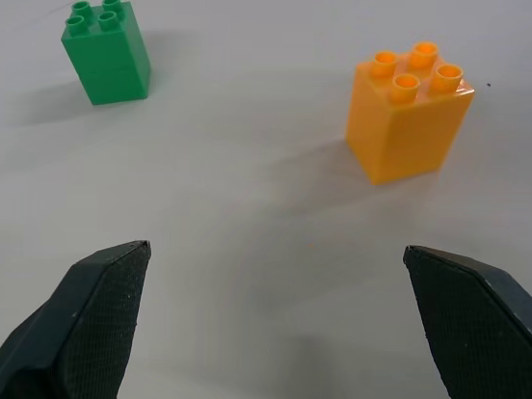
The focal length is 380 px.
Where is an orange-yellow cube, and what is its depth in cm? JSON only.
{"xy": [409, 111], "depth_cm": 14.2}
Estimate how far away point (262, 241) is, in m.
0.156
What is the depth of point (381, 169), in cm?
16.2
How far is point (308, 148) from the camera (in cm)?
18.6
